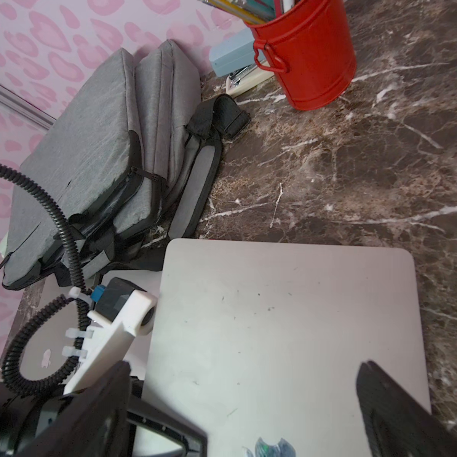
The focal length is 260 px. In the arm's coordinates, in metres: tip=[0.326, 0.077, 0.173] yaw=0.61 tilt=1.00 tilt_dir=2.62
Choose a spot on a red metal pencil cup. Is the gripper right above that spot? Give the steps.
Red metal pencil cup: pixel (304, 42)
Going straight down, the gripper lands at: (333, 363)
Offset right in the picture: about 0.017 m (as if seen from straight overhead; perspective puts the point's pixel left of the landing spot)
Offset up in the picture: about 0.272 m
Picture right, in the arm's axes = (cos(yaw), sin(yaw)) = (cos(0.61), sin(0.61)) = (0.820, 0.573)
Picture up, in the arm's axes = (-sin(yaw), cos(yaw)) = (-0.573, 0.820)
Move = offset right * picture right + offset up * picture up = 0.017 * (0.820, 0.573) + 0.272 * (-0.573, 0.820) = (-0.142, 0.233) m
New position = tip + move = (0.326, 0.077) + (-0.142, 0.233) = (0.184, 0.310) m
Distance to move = sqrt((-0.142)^2 + 0.233^2) = 0.273 m
Lined up (within 0.02 m)? 0.273 >= 0.02, so no
